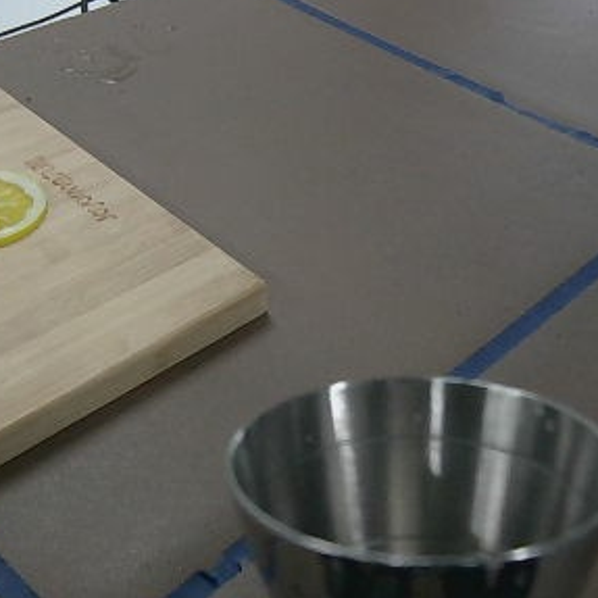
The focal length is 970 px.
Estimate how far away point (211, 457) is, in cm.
36.9
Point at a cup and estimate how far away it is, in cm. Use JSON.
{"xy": [428, 515], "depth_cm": 14.9}
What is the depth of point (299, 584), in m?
0.106
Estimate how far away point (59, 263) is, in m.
0.428
